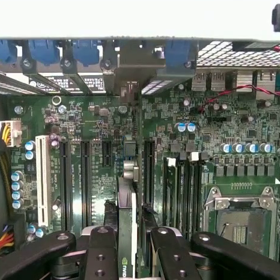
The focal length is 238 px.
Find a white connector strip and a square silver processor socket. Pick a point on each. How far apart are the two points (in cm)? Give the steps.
White connector strip: pixel (43, 180), depth ≈ 22.2 cm
Square silver processor socket: pixel (240, 217), depth ≈ 23.9 cm
Offset in the image plane ≈ 19.9 cm
Depth offset = 23.9 − 22.2 = 1.7 cm
Straight-line distance = √(offset in the image plane² + depth offset²) = √(19.9² + 1.7²) = 20.0 cm
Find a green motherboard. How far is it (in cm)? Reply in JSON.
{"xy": [99, 121], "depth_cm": 23.0}
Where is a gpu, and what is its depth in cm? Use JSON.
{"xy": [128, 193], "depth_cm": 14.4}
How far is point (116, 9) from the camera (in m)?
0.08
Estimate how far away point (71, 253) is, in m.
0.09
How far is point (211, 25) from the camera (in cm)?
7.9
